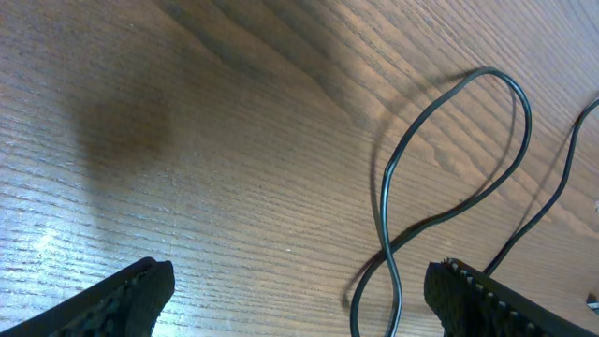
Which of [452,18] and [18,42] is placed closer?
[18,42]

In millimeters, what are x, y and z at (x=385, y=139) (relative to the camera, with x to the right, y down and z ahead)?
(55, -19, 202)

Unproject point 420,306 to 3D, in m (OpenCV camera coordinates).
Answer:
(0.094, 0.109, 0.240)

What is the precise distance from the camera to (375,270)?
0.213 m

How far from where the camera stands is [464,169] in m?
0.245

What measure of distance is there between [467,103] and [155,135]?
0.223 m

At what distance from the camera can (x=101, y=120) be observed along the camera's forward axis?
0.418 feet

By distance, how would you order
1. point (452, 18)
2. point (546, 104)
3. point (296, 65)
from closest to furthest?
1. point (296, 65)
2. point (452, 18)
3. point (546, 104)

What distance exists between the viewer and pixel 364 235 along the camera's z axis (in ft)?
0.667

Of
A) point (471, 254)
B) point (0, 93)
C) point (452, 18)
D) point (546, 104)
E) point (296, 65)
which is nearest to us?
point (0, 93)

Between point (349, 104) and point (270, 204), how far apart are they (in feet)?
0.253

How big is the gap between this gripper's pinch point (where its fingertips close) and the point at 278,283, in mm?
89

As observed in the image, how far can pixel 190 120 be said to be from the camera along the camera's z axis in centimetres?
14.4

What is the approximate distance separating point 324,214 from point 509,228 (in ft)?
0.701

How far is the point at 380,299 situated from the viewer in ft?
0.716

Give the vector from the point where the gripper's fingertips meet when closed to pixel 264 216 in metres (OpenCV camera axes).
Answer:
(-0.020, -0.007, 0.073)

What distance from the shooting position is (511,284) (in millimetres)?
303

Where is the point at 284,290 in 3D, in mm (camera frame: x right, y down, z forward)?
(-10, 72, 179)

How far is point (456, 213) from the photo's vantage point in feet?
0.802

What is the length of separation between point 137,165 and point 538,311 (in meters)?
0.147

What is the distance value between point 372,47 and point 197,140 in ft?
0.393

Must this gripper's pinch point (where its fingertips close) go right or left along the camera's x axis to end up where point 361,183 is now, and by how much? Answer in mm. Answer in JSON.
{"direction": "right", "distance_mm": 40}

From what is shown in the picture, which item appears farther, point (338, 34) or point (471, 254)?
point (471, 254)

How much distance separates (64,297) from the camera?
12.8cm

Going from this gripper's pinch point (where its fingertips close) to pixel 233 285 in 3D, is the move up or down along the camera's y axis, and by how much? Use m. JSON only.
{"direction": "down", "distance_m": 0.030}

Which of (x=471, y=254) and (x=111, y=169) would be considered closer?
(x=111, y=169)

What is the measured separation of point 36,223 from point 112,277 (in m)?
0.074
